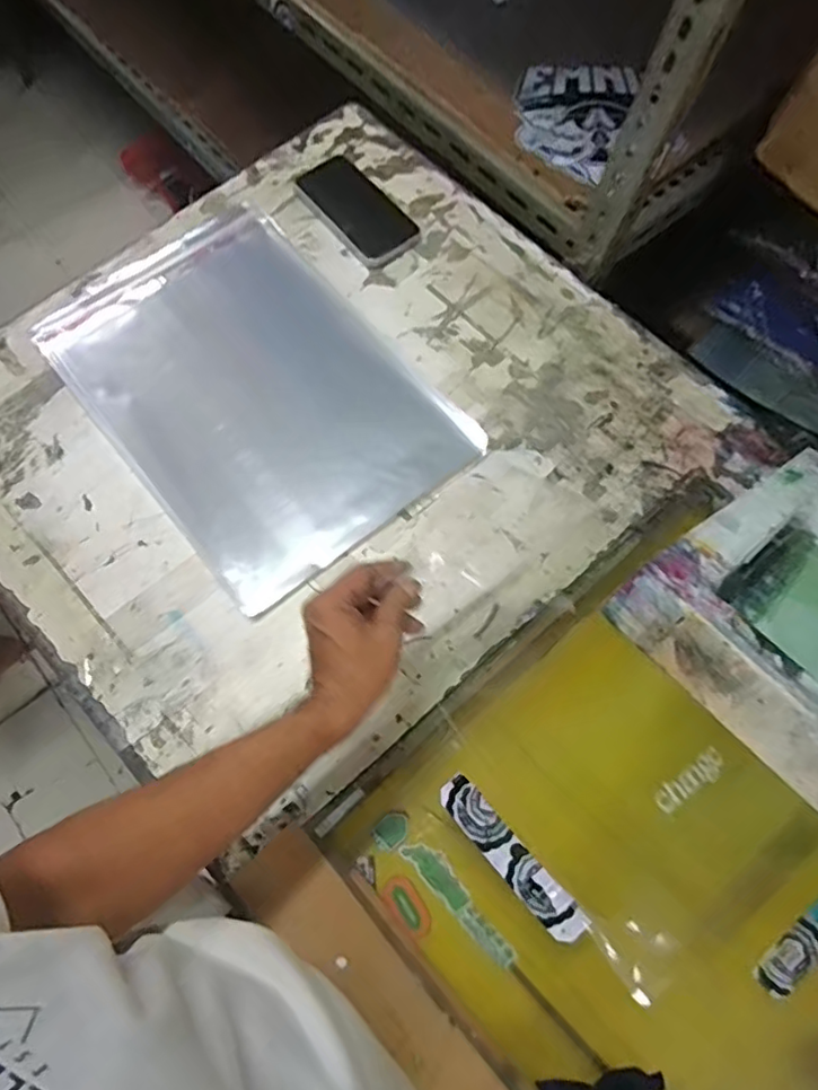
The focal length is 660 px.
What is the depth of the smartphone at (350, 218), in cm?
78.5
